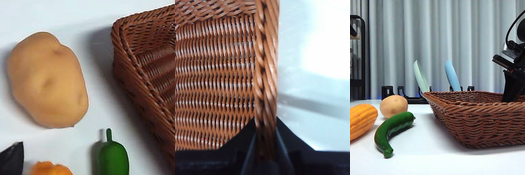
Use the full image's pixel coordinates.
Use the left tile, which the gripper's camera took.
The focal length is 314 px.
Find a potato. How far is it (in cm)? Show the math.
Pixel: (48, 79)
Opposite edges: (32, 34), (59, 128)
Size in the image = sqrt((59 - 32)^2 + (128 - 34)^2) = 98 px
Physical size: about 9.0 cm
Depth = focal length * physical size / size in the image = 314 * 9.0 / 98 = 28.8 cm
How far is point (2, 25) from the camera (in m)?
0.34
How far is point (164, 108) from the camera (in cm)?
31.6
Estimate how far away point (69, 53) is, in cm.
30.1
